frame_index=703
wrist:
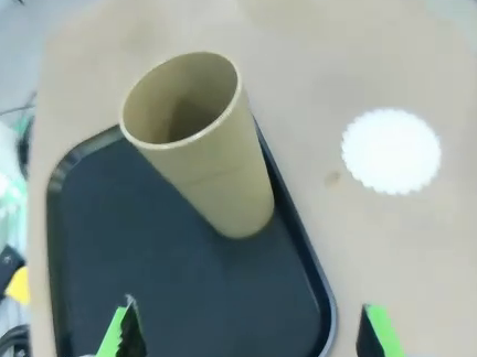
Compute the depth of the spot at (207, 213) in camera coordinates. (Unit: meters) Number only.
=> 0.323
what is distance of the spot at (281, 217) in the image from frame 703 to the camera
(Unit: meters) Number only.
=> 0.362
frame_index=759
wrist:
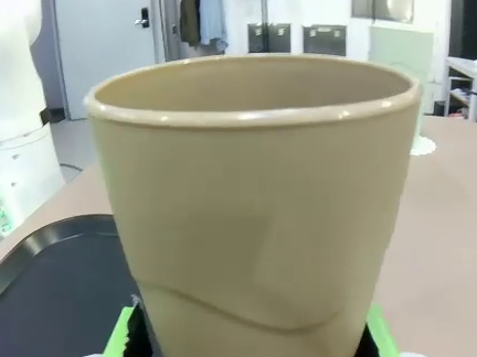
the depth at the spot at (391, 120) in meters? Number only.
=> 0.068
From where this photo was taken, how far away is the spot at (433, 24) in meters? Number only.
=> 3.343
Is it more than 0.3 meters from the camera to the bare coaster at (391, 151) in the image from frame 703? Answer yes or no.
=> Yes
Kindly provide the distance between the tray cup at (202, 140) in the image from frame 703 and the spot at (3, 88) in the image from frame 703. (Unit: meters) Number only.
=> 2.778
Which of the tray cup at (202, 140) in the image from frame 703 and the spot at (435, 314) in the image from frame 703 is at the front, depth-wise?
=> tray cup at (202, 140) in the image from frame 703
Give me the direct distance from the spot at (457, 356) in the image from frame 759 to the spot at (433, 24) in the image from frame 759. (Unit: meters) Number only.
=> 3.937
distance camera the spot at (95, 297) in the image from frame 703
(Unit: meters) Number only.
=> 0.368
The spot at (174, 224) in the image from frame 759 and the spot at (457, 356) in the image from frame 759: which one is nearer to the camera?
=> spot at (174, 224) in the image from frame 759
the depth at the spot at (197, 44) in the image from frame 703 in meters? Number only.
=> 0.544
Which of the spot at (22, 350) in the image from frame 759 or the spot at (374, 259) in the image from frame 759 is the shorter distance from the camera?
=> spot at (374, 259) in the image from frame 759
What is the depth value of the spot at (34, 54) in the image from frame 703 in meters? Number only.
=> 2.512
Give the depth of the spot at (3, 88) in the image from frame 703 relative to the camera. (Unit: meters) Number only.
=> 2.412
